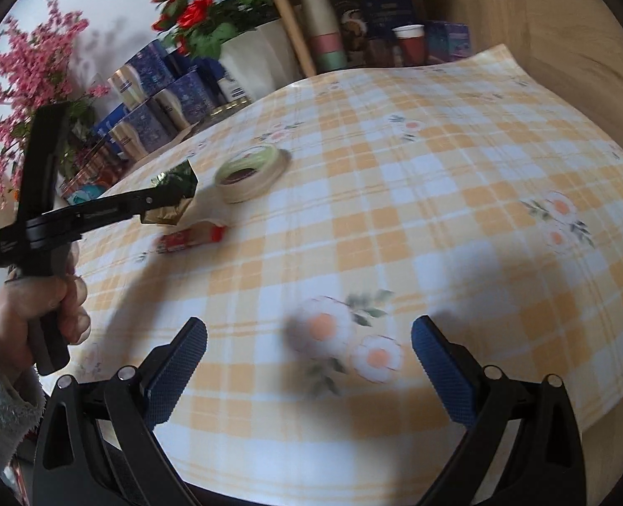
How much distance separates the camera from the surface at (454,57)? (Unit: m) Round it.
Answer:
Roughly 0.41 meters from the viewpoint.
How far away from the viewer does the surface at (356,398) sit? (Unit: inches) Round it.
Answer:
Approximately 5 inches.
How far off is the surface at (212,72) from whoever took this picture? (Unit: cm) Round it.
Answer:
Roughly 59 centimeters from the viewpoint.
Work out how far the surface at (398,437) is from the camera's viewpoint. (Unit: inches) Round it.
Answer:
That's 4 inches.
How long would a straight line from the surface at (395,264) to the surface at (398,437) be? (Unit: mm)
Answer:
approx 102 millimeters
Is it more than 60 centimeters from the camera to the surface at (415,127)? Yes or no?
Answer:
No.
